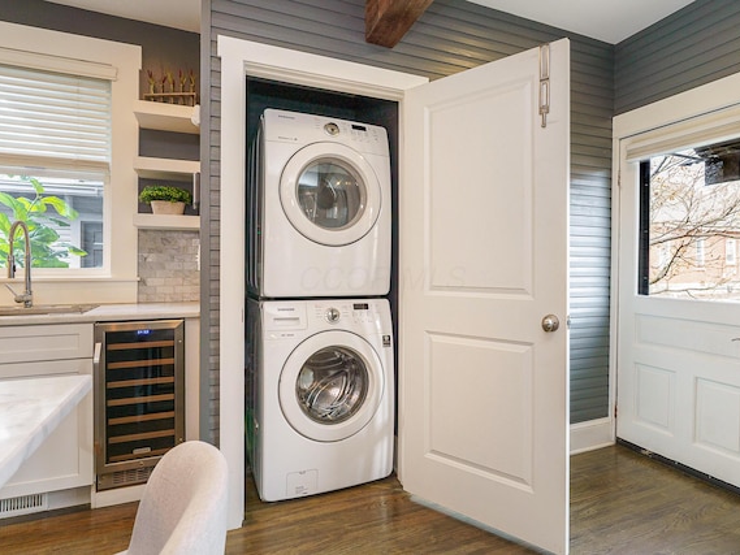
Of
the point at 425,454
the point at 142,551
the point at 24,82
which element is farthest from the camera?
the point at 24,82

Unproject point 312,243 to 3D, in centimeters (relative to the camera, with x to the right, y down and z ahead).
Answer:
(-28, -17, 224)

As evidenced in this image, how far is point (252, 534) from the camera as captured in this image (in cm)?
198

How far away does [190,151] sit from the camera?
9.82 feet

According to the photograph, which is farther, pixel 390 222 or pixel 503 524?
pixel 390 222

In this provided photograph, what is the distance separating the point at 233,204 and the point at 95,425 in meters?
1.25

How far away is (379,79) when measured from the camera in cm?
225

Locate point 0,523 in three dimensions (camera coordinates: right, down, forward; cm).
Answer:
(-165, 110, 206)

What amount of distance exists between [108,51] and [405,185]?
2081 millimetres

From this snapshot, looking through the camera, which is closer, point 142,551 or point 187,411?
point 142,551

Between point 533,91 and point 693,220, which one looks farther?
point 693,220

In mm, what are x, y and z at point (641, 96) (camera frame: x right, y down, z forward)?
(1714, -1139, 2781)

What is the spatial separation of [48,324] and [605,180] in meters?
3.27

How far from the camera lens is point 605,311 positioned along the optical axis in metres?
2.97

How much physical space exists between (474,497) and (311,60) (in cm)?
215

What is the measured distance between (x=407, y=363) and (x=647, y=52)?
2.43 m

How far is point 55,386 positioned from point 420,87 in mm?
1949

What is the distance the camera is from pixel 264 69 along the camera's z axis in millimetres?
2069

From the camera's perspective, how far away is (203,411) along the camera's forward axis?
6.76ft

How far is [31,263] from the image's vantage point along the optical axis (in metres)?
2.75

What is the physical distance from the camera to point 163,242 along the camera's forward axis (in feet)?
9.64

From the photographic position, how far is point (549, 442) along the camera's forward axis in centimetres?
178

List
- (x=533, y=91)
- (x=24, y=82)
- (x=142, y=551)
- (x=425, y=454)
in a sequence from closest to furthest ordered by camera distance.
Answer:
(x=142, y=551) < (x=533, y=91) < (x=425, y=454) < (x=24, y=82)
